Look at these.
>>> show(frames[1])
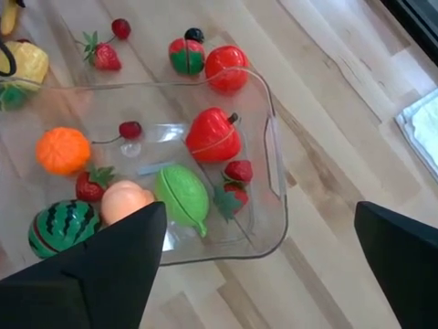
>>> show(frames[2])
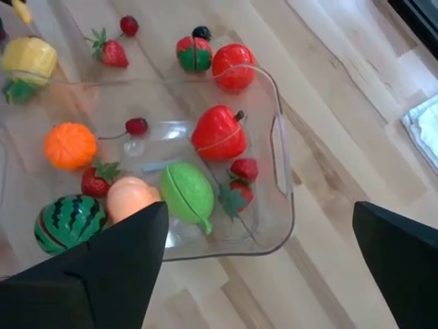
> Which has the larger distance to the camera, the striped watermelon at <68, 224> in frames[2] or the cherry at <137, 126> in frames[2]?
the cherry
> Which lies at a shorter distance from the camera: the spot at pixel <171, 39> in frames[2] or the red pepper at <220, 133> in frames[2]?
the red pepper at <220, 133> in frames[2]
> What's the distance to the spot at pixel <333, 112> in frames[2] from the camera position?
37.5 centimeters
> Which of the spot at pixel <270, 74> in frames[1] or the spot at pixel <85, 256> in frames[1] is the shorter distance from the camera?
the spot at pixel <85, 256> in frames[1]
